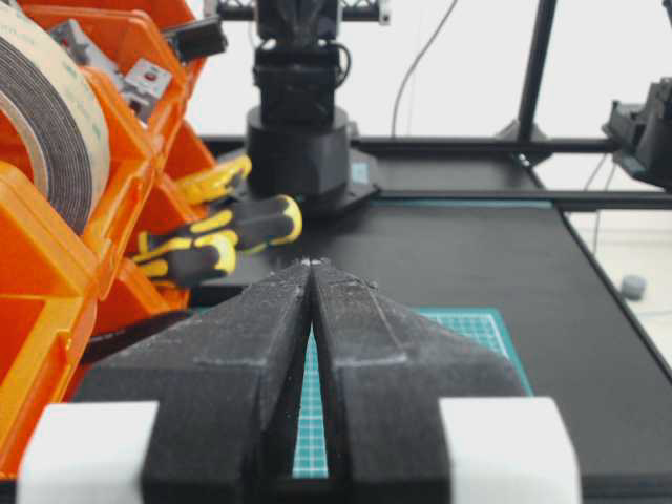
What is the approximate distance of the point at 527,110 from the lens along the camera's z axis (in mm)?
927

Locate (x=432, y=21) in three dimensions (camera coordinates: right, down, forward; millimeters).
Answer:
(310, -644, 1897)

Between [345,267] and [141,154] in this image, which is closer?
[141,154]

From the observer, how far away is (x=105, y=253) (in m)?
0.237

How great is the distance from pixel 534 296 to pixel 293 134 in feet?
1.031

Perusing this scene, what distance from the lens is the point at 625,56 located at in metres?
1.933

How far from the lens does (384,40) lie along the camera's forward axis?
1.922m

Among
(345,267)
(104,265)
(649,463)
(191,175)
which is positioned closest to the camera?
(649,463)

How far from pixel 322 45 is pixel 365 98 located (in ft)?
4.199

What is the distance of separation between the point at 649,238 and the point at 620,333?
8.200ft

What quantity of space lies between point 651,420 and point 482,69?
79.28 inches

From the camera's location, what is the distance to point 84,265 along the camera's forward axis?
0.215 meters

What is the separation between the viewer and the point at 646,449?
0.090 meters

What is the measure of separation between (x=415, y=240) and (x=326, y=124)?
0.573 feet

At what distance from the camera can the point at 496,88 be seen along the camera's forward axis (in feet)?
6.599

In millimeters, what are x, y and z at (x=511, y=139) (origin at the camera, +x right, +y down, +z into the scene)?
(270, -156, 954)

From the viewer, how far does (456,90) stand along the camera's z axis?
201.3cm

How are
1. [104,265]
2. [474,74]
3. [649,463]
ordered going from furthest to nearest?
[474,74]
[104,265]
[649,463]

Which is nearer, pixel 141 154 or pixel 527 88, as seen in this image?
pixel 141 154

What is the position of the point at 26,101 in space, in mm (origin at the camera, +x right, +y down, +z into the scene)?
(-98, -48, 219)

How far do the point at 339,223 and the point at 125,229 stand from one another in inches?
19.72

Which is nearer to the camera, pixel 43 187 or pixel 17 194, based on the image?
pixel 17 194

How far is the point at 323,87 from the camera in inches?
30.04
